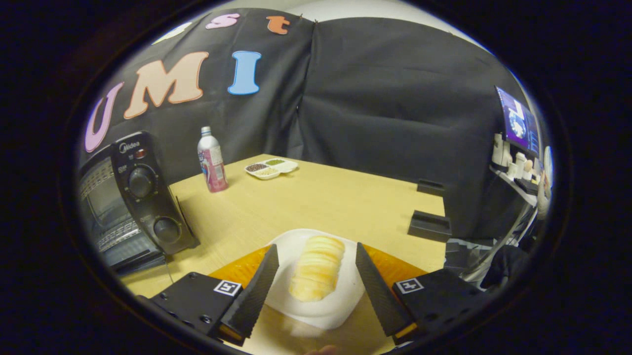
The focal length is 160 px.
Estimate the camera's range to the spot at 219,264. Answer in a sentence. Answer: Seen from the camera, the spot at 219,264 lies at a depth of 0.169 m.
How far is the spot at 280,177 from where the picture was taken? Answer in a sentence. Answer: The spot at 280,177 is at a depth of 0.482 m.
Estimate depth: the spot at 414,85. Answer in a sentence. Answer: Seen from the camera, the spot at 414,85 lies at a depth of 0.533 m.
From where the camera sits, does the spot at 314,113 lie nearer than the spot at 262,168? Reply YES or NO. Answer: NO
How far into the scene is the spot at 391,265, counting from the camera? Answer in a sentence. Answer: The camera sees the spot at 391,265 at a depth of 0.098 m.
